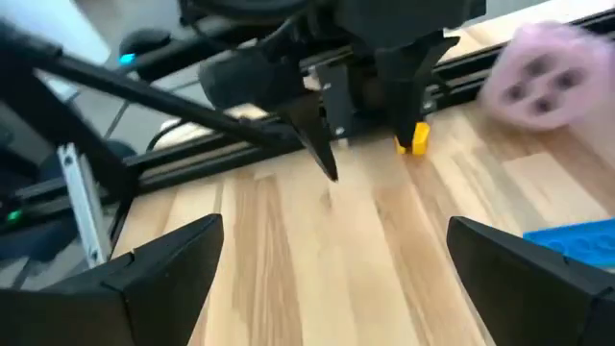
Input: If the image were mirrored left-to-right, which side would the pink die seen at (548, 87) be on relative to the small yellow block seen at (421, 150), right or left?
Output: left
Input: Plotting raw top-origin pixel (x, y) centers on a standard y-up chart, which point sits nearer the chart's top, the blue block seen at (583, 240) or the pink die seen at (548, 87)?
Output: the blue block
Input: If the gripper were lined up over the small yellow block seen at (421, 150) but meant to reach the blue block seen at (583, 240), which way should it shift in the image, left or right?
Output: right
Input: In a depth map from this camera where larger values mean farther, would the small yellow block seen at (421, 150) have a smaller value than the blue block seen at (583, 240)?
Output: no
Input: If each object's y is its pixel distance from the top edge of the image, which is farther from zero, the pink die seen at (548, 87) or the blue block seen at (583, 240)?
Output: the blue block
